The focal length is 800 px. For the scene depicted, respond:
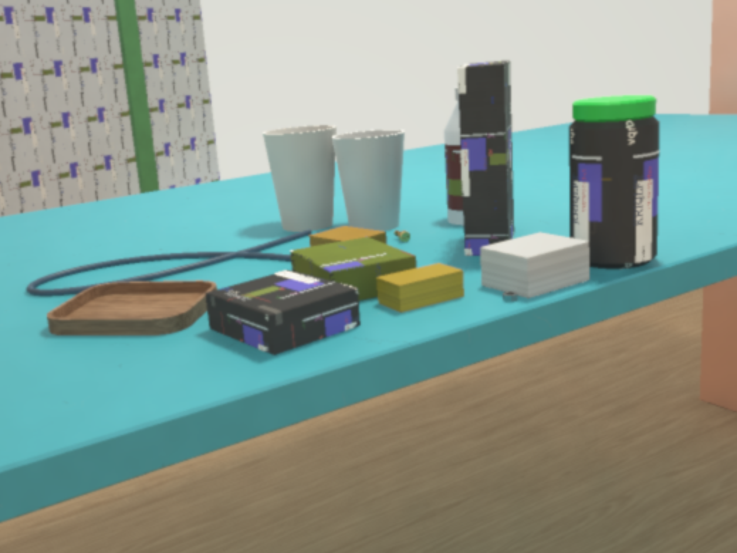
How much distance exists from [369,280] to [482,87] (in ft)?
0.665

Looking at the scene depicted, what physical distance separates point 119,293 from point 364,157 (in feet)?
0.968

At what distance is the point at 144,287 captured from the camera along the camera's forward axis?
2.213 ft

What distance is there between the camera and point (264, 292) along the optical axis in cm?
56.5

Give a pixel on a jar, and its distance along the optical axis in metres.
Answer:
(615,179), 0.642 metres

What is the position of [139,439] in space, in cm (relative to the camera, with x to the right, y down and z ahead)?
(-12.5, 9.0, 43.2)

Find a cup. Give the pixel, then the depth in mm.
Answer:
(303, 175), 867 mm

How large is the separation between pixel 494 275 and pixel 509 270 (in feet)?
0.054

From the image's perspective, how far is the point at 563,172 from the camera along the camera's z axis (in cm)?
114.7

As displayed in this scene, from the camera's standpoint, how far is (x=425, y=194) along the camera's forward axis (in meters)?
1.064

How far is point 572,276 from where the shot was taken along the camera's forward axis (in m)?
0.630

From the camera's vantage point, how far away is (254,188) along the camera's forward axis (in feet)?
4.012

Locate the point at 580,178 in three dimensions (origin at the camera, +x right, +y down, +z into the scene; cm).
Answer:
(16.8, -7.9, 65.9)

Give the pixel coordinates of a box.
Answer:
(352, 263)

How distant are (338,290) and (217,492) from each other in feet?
4.324

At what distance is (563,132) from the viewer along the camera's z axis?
5.281ft

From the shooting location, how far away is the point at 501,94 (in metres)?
0.693
